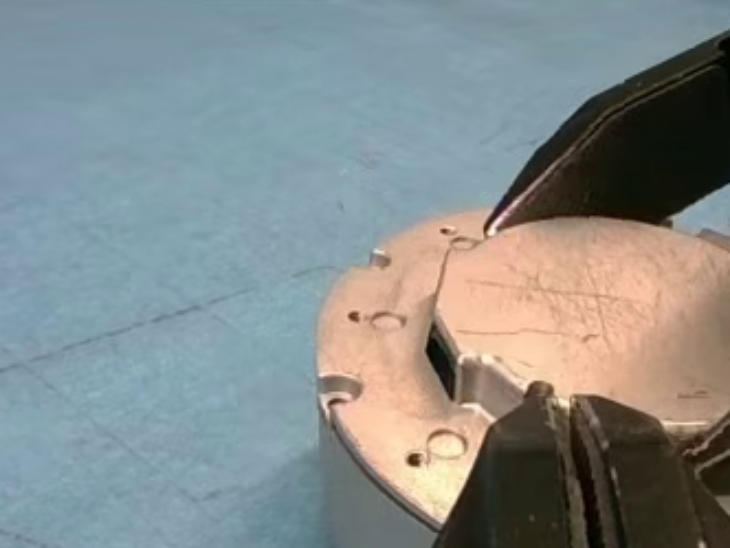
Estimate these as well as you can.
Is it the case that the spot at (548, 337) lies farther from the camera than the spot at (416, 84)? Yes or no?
no
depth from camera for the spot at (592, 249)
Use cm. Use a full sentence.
The distance between the lens and the spot at (592, 249) is 13 cm.
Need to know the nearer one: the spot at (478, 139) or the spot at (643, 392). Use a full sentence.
Comparing the spot at (478, 139) with the spot at (643, 392), the nearer to the camera is the spot at (643, 392).
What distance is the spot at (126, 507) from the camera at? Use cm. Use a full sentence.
In this image, the depth of the spot at (126, 507) is roughly 15 cm.
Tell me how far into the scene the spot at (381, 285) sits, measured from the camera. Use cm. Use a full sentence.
The z-distance from the camera to the spot at (381, 285) is 14 cm.
